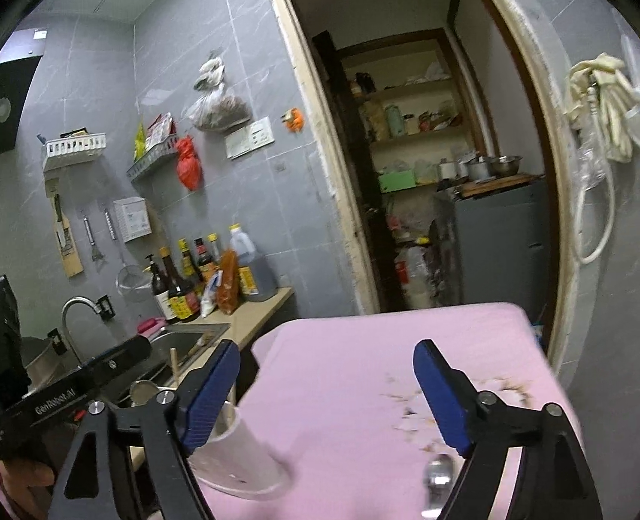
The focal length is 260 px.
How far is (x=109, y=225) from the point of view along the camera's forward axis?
73.9 cm

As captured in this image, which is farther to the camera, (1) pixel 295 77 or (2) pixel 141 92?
(2) pixel 141 92

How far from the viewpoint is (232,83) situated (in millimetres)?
694

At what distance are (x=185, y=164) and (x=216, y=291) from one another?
17.59 inches

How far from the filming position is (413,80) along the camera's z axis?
1.518 metres

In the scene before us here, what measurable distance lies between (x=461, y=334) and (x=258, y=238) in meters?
0.672

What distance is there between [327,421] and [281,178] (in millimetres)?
659

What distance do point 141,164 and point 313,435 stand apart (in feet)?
3.337

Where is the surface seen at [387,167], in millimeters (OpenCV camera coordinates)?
(512, -716, 1892)

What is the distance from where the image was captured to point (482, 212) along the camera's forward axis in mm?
916

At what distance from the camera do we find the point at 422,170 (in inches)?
69.91

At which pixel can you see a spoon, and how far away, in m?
[438,478], 0.177 m

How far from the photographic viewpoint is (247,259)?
0.786 meters

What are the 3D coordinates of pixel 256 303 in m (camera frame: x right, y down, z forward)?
(-0.202, 0.138, 0.810)

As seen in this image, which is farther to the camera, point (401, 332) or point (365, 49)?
point (365, 49)

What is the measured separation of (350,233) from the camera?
2.520 feet

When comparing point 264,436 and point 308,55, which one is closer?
point 264,436

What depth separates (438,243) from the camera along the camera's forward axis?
4.934 ft
